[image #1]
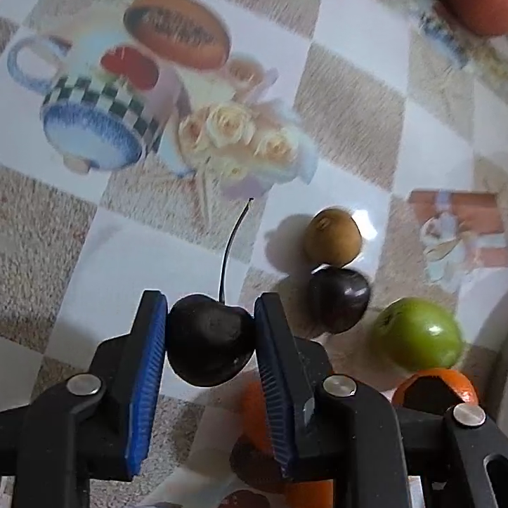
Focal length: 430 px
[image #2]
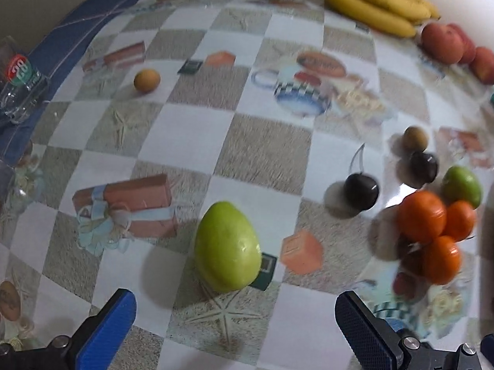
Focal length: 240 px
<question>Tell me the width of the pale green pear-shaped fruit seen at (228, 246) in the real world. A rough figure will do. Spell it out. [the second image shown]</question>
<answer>four centimetres</answer>
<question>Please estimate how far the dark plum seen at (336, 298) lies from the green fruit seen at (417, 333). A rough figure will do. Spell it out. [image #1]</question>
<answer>four centimetres</answer>
